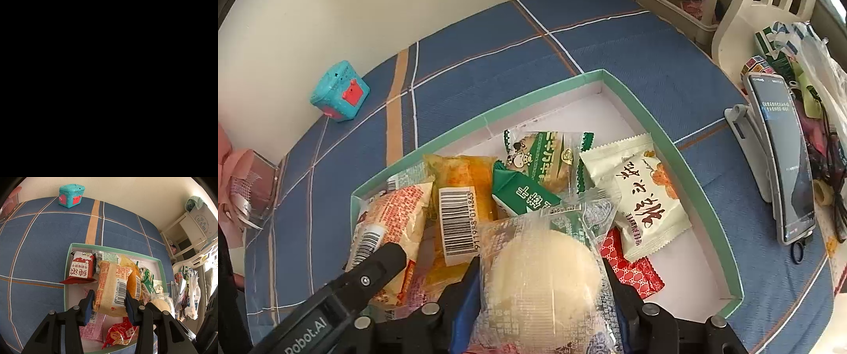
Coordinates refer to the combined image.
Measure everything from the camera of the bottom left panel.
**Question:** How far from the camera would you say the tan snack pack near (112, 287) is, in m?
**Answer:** roughly 0.102 m

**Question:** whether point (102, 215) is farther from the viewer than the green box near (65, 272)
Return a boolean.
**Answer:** true

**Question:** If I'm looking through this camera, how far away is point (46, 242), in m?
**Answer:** roughly 0.154 m

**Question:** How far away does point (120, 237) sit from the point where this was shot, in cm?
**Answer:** roughly 24.8 cm

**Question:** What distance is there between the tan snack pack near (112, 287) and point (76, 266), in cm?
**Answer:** roughly 7.3 cm

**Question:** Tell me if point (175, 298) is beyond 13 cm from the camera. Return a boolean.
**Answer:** true

